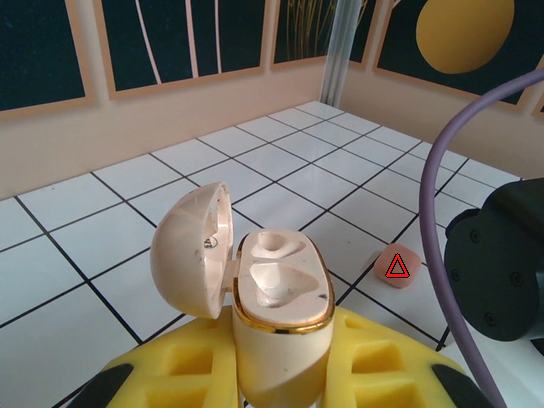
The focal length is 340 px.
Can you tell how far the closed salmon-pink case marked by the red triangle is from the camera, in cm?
38.2
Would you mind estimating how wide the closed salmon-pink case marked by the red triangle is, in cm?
4.5
